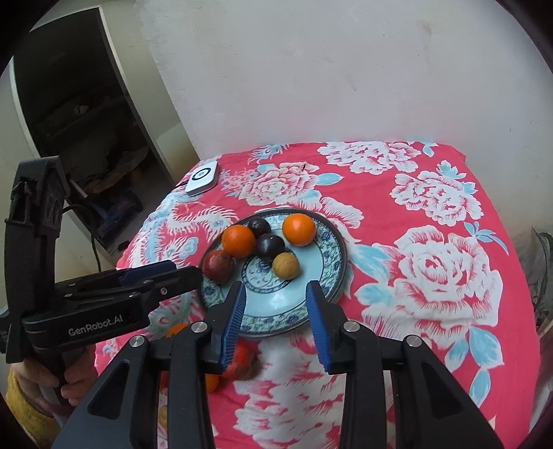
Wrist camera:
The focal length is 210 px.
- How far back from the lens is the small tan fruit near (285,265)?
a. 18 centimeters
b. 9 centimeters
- a
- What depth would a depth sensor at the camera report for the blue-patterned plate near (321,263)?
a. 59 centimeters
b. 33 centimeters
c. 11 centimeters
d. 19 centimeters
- d
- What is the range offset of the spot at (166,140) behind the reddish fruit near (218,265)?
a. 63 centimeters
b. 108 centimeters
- b
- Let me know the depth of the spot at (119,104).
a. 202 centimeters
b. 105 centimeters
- a
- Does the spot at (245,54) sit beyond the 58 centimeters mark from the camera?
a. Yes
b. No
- b
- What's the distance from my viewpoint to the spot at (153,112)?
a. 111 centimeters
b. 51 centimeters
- a
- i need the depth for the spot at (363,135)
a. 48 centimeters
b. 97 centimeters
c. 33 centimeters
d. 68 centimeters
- c
